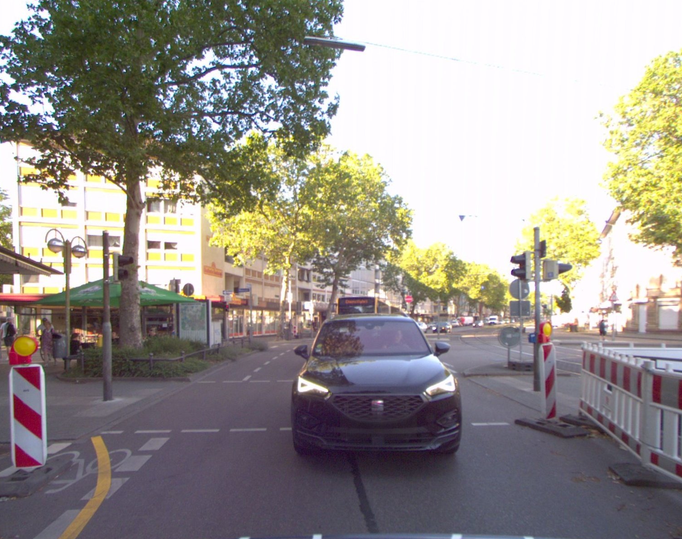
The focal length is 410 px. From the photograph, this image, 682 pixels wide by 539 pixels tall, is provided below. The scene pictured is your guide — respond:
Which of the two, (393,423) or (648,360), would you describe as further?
(648,360)

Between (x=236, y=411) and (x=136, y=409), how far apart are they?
2012 mm

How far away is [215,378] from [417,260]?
218ft

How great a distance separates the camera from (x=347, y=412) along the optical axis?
3689mm

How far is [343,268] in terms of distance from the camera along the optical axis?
4678 centimetres

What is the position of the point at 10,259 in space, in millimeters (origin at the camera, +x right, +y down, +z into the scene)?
(-10442, -309, 12497)

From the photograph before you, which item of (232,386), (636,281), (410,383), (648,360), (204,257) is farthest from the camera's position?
(636,281)

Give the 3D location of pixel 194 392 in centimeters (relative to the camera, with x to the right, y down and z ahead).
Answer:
(-359, 295, 940)

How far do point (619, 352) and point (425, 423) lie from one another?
872 inches

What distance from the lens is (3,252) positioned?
1151 centimetres

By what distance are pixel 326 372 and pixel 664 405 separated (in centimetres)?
322

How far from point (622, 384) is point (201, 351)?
13198 mm

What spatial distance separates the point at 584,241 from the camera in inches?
2097

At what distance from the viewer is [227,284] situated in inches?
1556

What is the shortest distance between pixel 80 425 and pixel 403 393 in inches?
222

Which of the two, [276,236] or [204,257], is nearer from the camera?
[204,257]

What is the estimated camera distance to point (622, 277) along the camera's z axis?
55.5 m

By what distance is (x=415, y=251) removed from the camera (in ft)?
251

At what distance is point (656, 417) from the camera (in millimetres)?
3575

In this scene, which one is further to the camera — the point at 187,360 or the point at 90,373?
the point at 187,360

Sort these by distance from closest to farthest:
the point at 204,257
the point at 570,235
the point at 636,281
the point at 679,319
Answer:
the point at 204,257
the point at 679,319
the point at 636,281
the point at 570,235

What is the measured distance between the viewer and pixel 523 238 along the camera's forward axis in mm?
61949

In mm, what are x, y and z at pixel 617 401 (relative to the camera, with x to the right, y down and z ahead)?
(3017, 1459, 4559)
